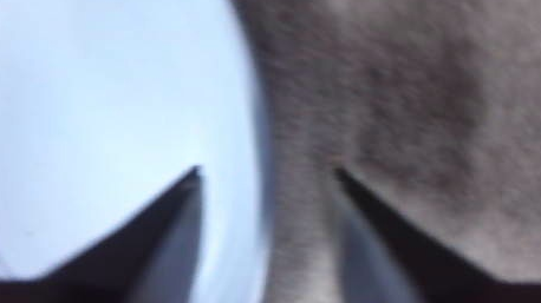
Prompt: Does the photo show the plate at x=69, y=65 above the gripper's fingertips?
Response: yes

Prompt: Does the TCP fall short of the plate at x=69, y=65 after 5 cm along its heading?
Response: yes

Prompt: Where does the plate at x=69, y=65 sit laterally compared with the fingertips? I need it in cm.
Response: left 6.8 cm

